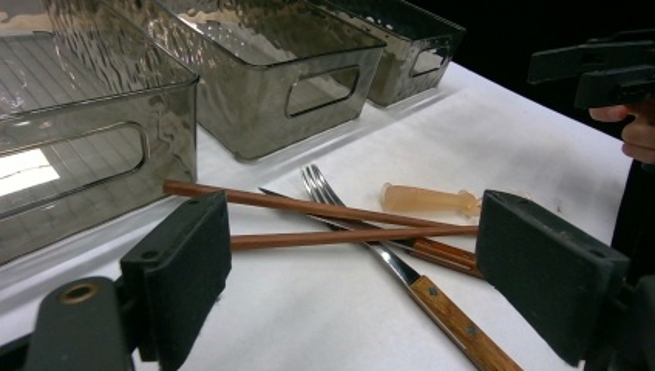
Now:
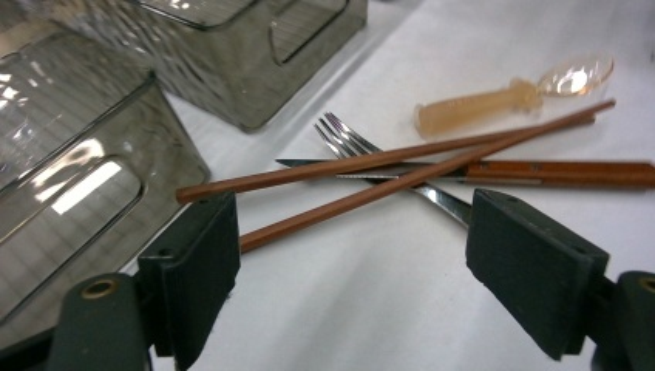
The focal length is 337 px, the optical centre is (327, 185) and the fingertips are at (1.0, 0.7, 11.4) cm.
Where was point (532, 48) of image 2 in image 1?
[478, 176]
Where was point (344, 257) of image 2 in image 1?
[296, 283]
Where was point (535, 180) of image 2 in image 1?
[465, 266]
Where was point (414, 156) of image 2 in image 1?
[374, 220]
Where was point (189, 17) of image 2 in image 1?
[233, 52]
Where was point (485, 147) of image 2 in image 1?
[433, 229]
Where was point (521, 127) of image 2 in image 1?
[462, 224]
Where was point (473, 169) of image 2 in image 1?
[419, 242]
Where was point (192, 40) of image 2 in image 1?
[228, 70]
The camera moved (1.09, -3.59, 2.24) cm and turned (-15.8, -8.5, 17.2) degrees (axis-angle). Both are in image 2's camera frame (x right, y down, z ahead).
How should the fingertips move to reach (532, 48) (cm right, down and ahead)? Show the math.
In image 1: (478, 176)
Lens distortion: small
Corrected for the turn = (478, 176) rotated by (15.8, 8.5, -17.2) degrees = (529, 15)
Shift in y = 15 - 48 = -33 px
Pixels from centre = 15 - 185 = -170 px
Depth = (focal length × move down - pixels from centre × move ahead) / shift = (337 × (-3.59) - (-170) × 2.24) / (-33) = (-1209.83 - (-380.8)) / (-33) = -829.03 / (-33) = 25.1 cm
Right of the camera ≈ 15.4 cm
Down from the camera ≈ -10.3 cm
From the fingertips = (right, down, depth) - fingertips = (15.4, -10.3, 25.1) - (1.0, 0.7, 11.4) = (14.4, -11.0, 13.7) cm
Is that point where the fingertips would close? no
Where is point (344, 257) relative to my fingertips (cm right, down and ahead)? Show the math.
In image 1: (296, 283)
Lens distortion: small
Corrected for the turn = (296, 283) rotated by (15.8, 8.5, -17.2) degrees = (362, 186)
Shift in y = 186 - 257 = -71 px
Pixels from centre = 186 - 185 = 1 px
Depth = (focal length × move down - pixels from centre × move ahead) / shift = (337 × (-3.59) - 1 × 2.24) / (-71) = (-1209.83 - 2.24) / (-71) = -1212.07 / (-71) = 17.1 cm
Right of the camera = (x - centre x) × depth / focal length = (344 - 327) × 17.1 / 337 = 0.9 cm
Down from the camera = (y - centre y) × depth / focal length = (257 - 185) × 17.1 / 337 = 3.7 cm
From the fingertips = (right, down, depth) - fingertips = (0.9, 3.7, 17.1) - (1.0, 0.7, 11.4) = (-0.1, 3.0, 5.7) cm
Is that point where the fingertips would close? no
